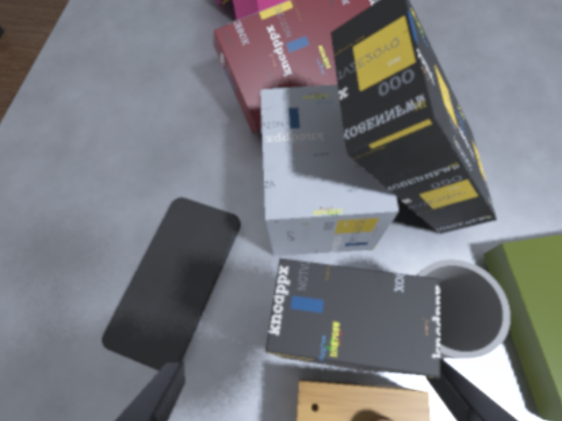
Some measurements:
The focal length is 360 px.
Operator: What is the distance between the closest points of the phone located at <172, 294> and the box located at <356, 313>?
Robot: 7.1 centimetres.
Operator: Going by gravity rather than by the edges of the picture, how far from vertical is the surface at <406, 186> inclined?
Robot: 0 degrees.
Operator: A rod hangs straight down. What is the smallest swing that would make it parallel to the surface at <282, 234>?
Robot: 0 degrees.
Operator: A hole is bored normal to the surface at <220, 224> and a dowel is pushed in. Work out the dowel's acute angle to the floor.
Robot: 90 degrees.
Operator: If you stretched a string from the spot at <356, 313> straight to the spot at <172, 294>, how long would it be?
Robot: 21.3 centimetres.
